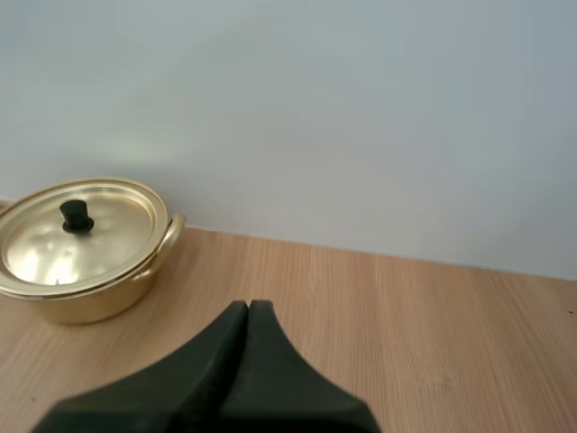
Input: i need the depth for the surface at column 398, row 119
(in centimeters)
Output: 34.3 centimeters
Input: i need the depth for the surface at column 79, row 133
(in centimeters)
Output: 39.6 centimeters
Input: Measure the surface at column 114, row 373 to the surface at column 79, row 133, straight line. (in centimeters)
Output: 26.5 centimeters
